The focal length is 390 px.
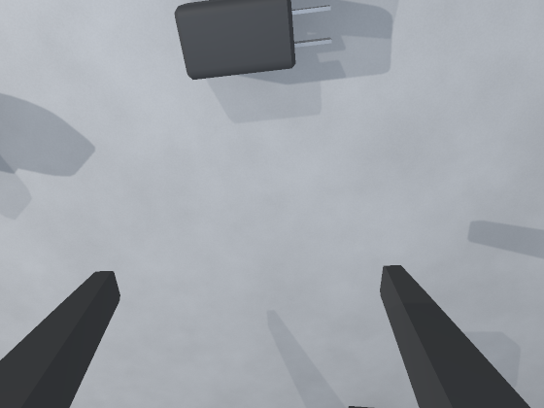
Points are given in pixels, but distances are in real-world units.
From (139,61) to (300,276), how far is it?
159 millimetres

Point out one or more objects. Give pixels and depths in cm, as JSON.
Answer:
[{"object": "charger", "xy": [240, 34], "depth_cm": 15.7}]

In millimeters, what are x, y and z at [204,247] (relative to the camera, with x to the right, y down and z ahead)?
(-43, 28, 245)

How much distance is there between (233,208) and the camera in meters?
0.230

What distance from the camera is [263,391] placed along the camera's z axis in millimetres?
320

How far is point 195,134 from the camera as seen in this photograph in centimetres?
20.7

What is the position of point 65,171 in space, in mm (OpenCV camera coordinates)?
(-117, -18, 218)

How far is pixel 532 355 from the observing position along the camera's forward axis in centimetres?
29.5

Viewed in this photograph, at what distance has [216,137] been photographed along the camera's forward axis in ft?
0.682

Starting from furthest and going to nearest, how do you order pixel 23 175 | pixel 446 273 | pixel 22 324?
pixel 22 324, pixel 446 273, pixel 23 175

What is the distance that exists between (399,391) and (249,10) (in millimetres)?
308

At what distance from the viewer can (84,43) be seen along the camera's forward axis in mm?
185

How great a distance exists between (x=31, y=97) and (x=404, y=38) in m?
0.187

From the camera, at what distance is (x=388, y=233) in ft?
0.784

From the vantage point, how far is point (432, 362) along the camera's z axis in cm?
9.1

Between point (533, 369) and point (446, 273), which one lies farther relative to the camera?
point (533, 369)
